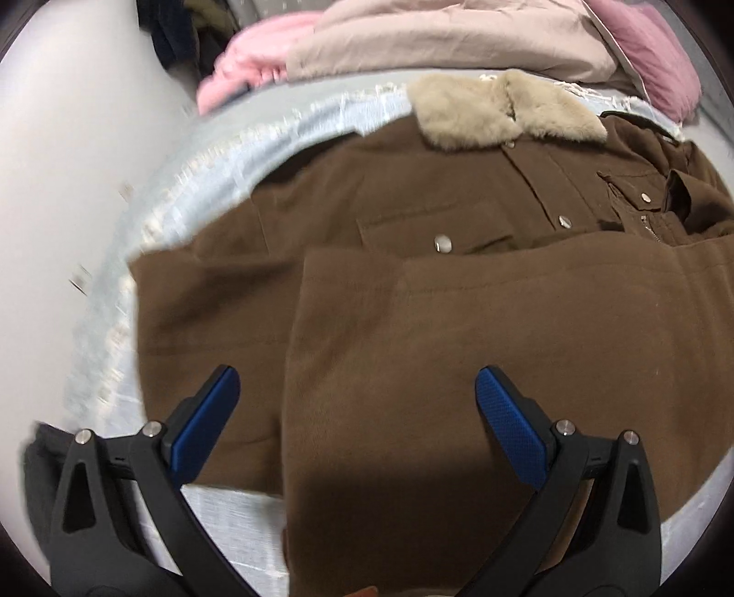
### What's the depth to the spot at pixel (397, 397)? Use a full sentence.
Looking through the camera, the spot at pixel (397, 397) is about 11.4cm away.

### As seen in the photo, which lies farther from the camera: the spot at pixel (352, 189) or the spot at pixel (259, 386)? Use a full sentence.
Ranking the spot at pixel (352, 189) and the spot at pixel (259, 386) by depth, the farther comes out as the spot at pixel (352, 189).

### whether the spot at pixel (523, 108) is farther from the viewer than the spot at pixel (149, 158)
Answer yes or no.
No.

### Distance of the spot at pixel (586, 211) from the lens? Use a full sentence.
The photo places the spot at pixel (586, 211) at a depth of 16.0cm.

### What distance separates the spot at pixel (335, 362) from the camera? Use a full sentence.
Measured from the camera, the spot at pixel (335, 362) is 12.7cm away.

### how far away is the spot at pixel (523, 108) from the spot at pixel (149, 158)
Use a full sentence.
From the spot at pixel (149, 158) to the spot at pixel (523, 108) it is 150.7cm.

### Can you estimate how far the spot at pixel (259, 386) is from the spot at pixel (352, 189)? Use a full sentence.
Measured in 3D, the distance from the spot at pixel (352, 189) to the spot at pixel (259, 386) is 16.2cm.

